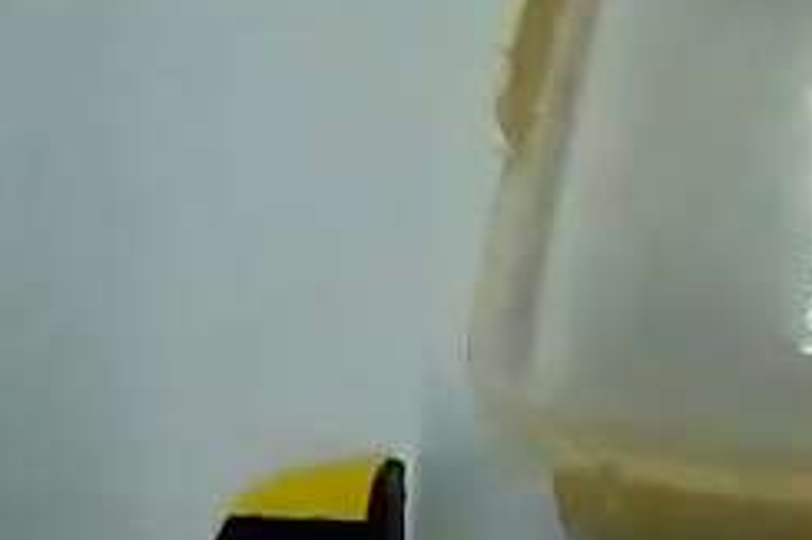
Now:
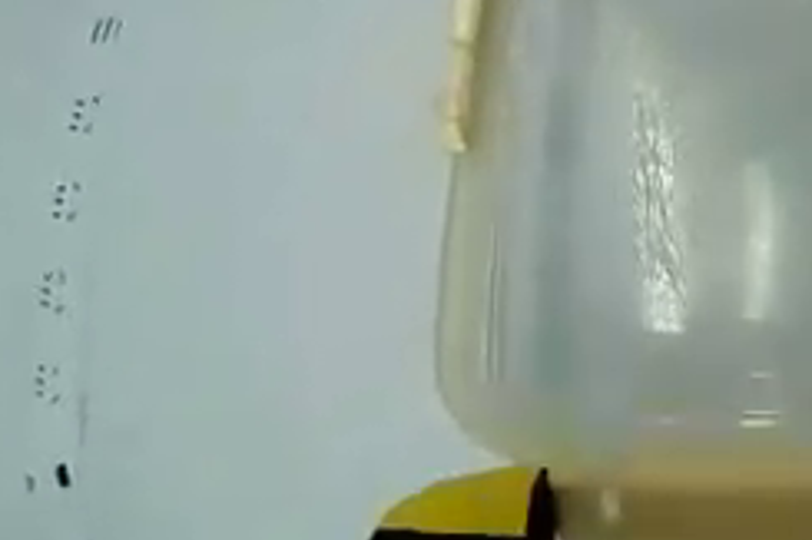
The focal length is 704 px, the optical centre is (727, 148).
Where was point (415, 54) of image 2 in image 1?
out of view
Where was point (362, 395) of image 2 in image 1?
out of view
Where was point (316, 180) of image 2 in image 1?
out of view
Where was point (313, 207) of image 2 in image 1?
out of view
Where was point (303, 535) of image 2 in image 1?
out of view
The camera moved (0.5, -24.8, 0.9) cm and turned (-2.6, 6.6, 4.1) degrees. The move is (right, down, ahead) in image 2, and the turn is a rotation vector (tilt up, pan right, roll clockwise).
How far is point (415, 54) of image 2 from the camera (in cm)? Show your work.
In image 1: out of view, so can't triangulate
Depth ≈ 23.1 cm
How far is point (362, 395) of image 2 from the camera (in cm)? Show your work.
In image 1: out of view, so can't triangulate
Depth ≈ 19.5 cm
